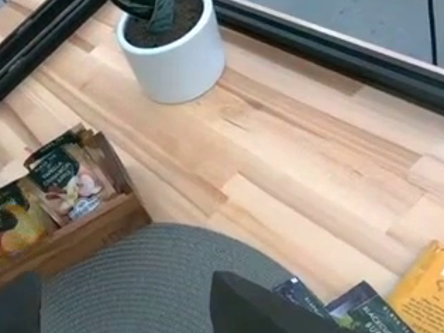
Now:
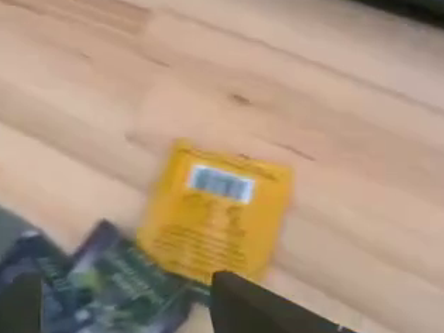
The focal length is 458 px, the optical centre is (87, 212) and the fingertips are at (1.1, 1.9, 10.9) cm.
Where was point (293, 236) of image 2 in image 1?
out of view
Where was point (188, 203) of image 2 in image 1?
[439, 287]
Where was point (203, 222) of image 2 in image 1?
out of view
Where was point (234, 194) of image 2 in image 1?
out of view
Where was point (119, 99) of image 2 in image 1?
[383, 206]
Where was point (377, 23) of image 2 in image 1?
out of view
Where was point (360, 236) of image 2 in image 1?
out of view
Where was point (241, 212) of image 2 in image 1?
out of view
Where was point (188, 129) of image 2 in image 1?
[442, 237]
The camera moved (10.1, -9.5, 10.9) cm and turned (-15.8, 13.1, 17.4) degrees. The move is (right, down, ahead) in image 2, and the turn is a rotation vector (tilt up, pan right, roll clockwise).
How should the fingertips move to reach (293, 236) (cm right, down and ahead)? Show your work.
In image 1: out of view, so can't triangulate
Estimated depth ≈ 22.0 cm
Right of the camera = (x - centre x) · depth / focal length = (293 - 87) · 22.0 / 458 = 9.9 cm
Down from the camera = (y - centre y) · depth / focal length = (236 - 212) · 22.0 / 458 = 1.2 cm
From the fingertips = (right, down, depth) - fingertips = (9.9, 1.2, 22.0) - (1.1, 1.9, 10.9) = (8.8, -0.7, 11.1) cm
Would closing now pinch that exact spot? no
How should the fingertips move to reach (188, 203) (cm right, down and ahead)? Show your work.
In image 1: (439, 287)
Lens distortion: small
Without the rotation = (439, 287) rotated by (15.8, -13.1, -17.4) degrees = (289, 77)
Parallax in y = 77 - 203 = -126 px
Pixels from centre = 77 - 212 = -135 px
Depth = (focal length · move down - pixels from centre · move ahead) / parallax = (458 · (-9.5) - (-135) · 10.9) / (-126) = (-4351 - (-1471.5)) / (-126) = -2879.5 / (-126) = 22.9 cm
Right of the camera = (x - centre x) · depth / focal length = (188 - 87) · 22.9 / 458 = 5.0 cm
Down from the camera = (y - centre y) · depth / focal length = (203 - 212) · 22.9 / 458 = -0.5 cm
From the fingertips = (right, down, depth) - fingertips = (5.0, -0.5, 22.9) - (1.1, 1.9, 10.9) = (3.9, -2.4, 12.0) cm
Would closing now pinch that exact spot? no
